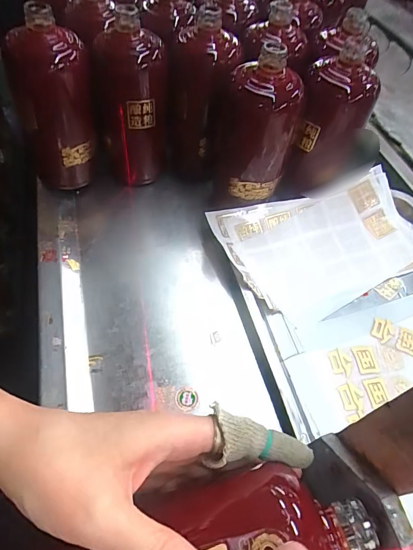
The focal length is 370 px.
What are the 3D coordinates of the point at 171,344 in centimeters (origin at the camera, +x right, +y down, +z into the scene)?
(-3.5, 6.9, 36.6)

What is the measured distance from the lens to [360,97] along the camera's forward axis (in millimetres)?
395

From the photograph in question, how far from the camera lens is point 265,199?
45.0cm

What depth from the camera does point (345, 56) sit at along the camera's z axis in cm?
38.6

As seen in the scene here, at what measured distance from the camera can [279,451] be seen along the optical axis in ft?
0.695

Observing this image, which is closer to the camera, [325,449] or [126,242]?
[325,449]

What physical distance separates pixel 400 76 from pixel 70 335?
726mm

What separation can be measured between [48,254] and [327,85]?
0.356 metres

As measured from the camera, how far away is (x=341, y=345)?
377 mm

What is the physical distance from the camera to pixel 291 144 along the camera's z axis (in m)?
0.420

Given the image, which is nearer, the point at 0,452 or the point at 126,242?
the point at 0,452

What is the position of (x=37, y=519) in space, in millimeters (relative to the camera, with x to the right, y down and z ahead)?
(-73, 105, 159)

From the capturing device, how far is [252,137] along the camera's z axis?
412 mm

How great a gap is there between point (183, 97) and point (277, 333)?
1.024 ft

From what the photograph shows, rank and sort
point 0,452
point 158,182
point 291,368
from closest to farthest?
point 0,452
point 291,368
point 158,182

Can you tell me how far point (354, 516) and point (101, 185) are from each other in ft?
1.470

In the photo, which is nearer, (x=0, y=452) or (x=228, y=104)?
(x=0, y=452)

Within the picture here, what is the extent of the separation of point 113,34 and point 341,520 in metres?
0.461

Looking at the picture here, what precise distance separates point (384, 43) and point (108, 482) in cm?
92.0

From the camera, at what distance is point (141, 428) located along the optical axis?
7.34 inches

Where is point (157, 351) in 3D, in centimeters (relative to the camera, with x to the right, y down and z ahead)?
(-4.8, 7.5, 36.0)

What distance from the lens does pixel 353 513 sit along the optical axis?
7.81 inches

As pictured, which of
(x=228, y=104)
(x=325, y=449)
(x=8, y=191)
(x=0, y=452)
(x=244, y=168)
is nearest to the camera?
(x=0, y=452)
